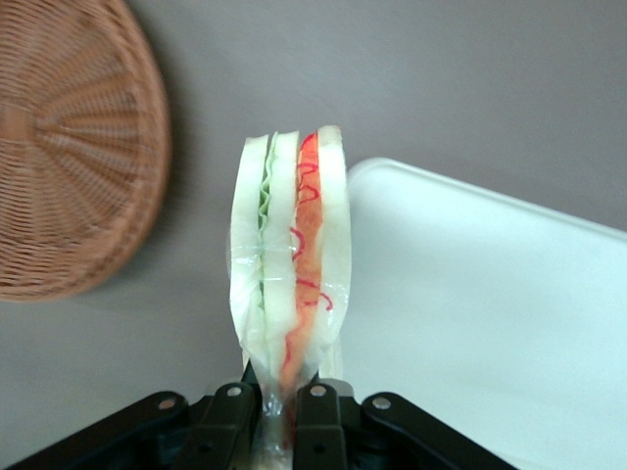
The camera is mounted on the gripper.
What's the depth to the spot at (358, 370) (cm)? Digits only.
Answer: 37.3
At which pixel can you see the sandwich, and how far away, in cm?
Answer: (290, 284), 13.1 centimeters
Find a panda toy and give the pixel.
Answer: Not found.
Depth to the spot at (75, 229), please. [cm] Digits only.
Answer: 34.0
